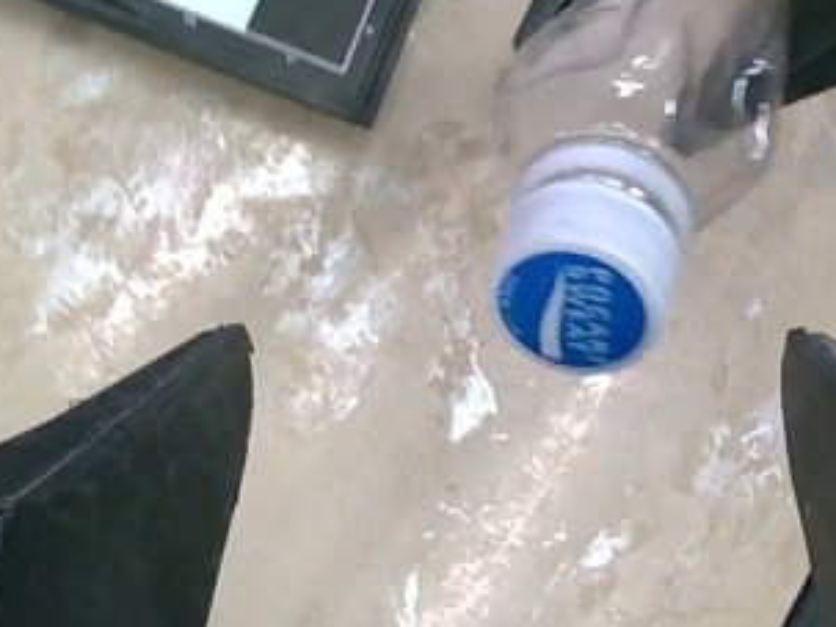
Scrolling through this picture from its lower end, which of the bottle @ [638, 109] or the cap @ [600, 227] do you come across first?
[A] the bottle [B] the cap
B
If this image were a map with north pointing up, which of the cap @ [600, 227] or the bottle @ [638, 109] would lie further north?
[A] the cap [B] the bottle
B
